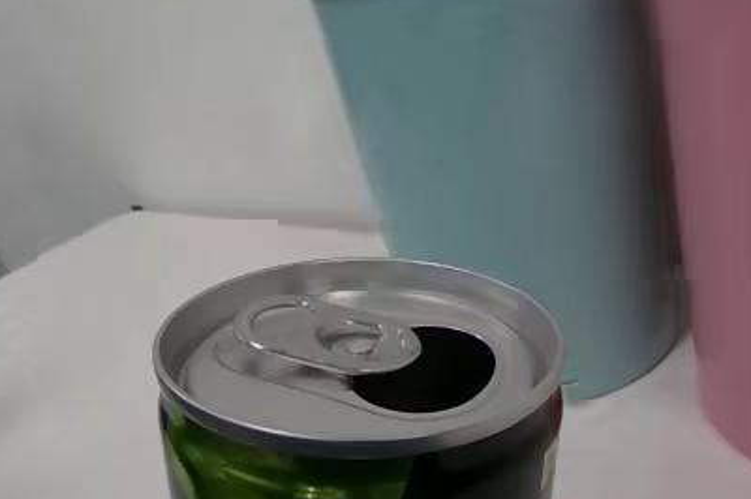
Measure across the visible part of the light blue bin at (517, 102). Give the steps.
Physical size ≈ 13.1 cm
Edge pixels: (379, 204), (656, 128)
Size in the image = √((656 − 379)² + (204 − 128)²) = 287 px
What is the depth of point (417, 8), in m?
0.285
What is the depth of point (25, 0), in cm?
83.3
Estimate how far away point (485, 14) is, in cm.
28.0
